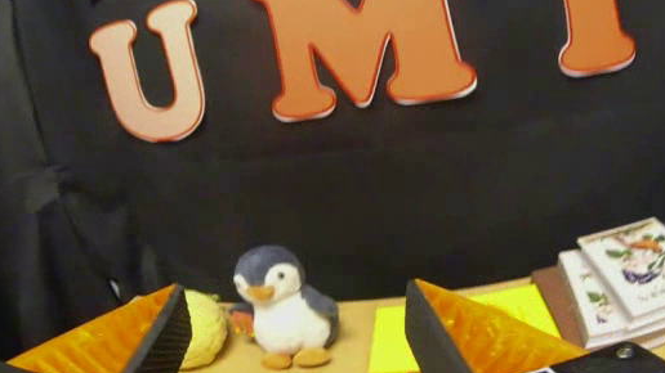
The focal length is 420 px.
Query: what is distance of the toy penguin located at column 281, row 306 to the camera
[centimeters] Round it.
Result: 58 centimeters
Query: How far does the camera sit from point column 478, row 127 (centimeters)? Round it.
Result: 67 centimeters
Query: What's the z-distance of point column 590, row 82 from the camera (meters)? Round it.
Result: 0.59 meters
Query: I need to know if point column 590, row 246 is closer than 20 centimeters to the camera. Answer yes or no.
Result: No
